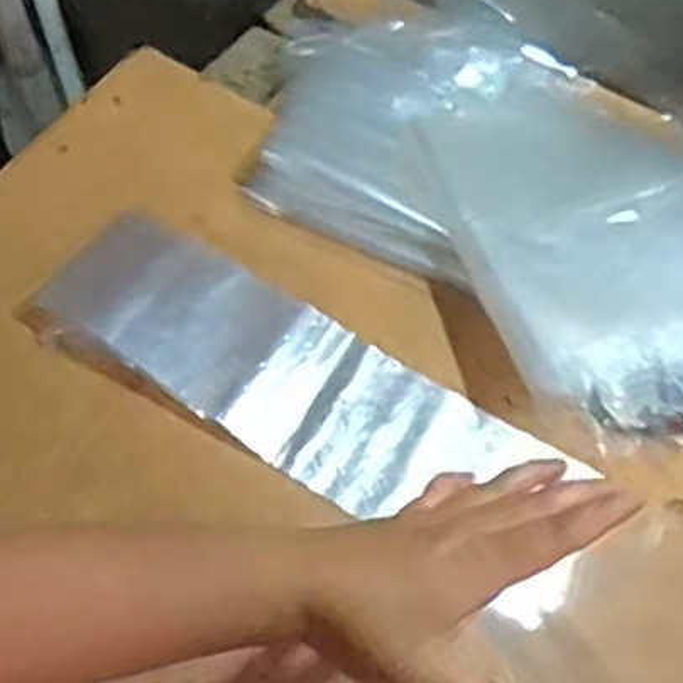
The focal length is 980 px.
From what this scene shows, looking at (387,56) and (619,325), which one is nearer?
(619,325)

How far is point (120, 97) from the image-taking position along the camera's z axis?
2.457ft

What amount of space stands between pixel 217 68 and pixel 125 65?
103mm

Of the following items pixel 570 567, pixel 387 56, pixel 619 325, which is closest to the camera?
pixel 570 567

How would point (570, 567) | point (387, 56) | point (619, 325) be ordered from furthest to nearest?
point (387, 56) → point (619, 325) → point (570, 567)

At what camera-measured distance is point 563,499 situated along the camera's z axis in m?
0.427

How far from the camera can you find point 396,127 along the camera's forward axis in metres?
0.760

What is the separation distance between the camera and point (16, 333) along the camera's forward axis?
0.628 m

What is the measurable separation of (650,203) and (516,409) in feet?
0.592

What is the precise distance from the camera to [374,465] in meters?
0.627

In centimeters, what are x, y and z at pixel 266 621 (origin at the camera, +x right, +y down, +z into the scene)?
(-3.1, 11.1, 39.3)

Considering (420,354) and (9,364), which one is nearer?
(9,364)

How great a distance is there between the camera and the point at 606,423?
640mm

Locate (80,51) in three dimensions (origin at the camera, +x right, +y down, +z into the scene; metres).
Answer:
(-0.320, -0.356, 1.159)

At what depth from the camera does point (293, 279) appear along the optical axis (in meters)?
0.701

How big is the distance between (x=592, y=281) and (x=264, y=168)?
0.237 metres

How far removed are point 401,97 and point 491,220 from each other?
0.449 feet

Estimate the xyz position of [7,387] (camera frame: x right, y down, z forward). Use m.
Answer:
(-0.215, 0.030, 0.610)

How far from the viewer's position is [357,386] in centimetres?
65.0

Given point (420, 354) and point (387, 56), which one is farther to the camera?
point (387, 56)

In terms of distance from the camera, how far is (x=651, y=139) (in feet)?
2.568

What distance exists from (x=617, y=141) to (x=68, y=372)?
0.447m

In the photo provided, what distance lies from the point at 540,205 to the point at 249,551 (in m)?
0.406
